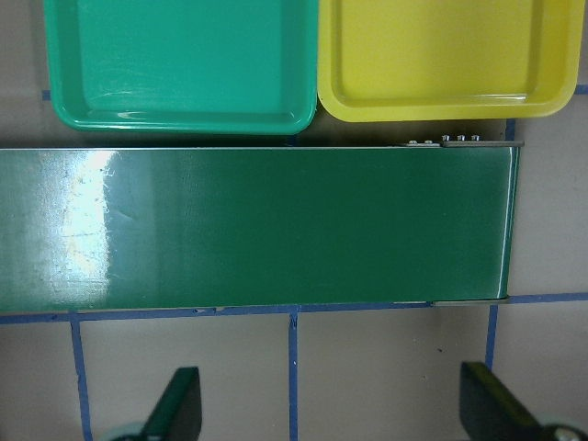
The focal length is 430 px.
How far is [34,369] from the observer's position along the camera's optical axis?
18.90 inches

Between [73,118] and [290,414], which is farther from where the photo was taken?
[290,414]

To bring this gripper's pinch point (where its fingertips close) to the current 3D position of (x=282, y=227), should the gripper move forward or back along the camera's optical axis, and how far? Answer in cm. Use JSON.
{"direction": "forward", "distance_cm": 23.5}

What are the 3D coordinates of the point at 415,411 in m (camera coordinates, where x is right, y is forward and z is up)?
(0.147, 0.523, -0.233)

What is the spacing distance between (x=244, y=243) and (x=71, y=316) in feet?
0.749

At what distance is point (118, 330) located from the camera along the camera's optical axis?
476 mm

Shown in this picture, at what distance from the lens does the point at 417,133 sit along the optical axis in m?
0.454

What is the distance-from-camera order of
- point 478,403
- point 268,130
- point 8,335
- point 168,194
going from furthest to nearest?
point 8,335 > point 268,130 > point 168,194 > point 478,403

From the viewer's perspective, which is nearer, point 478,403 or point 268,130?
point 478,403

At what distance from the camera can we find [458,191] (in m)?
0.401

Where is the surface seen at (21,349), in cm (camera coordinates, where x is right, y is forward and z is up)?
(-30.6, 47.4, -14.4)

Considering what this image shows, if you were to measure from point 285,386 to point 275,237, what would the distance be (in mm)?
209

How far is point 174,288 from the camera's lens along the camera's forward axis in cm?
40.1

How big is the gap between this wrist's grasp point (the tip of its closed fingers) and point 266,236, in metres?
0.243

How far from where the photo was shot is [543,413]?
1.767ft

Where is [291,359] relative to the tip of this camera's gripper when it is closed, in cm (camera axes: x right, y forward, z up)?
(-1.7, 33.6, -10.4)

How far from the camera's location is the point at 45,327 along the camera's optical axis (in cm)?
47.0

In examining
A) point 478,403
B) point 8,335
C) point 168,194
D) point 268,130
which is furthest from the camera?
point 8,335

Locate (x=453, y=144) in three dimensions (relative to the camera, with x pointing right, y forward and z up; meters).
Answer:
(0.144, 0.390, 0.069)

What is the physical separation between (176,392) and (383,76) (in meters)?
0.389

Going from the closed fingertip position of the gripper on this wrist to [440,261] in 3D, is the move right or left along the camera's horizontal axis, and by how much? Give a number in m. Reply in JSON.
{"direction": "right", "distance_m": 0.128}

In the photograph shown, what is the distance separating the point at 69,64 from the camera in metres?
0.404

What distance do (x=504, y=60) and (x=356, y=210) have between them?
22.8 cm

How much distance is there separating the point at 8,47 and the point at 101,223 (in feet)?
0.655

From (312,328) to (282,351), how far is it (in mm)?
45

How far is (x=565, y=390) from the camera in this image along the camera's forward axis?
53.3cm

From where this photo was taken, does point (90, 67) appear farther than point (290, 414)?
No
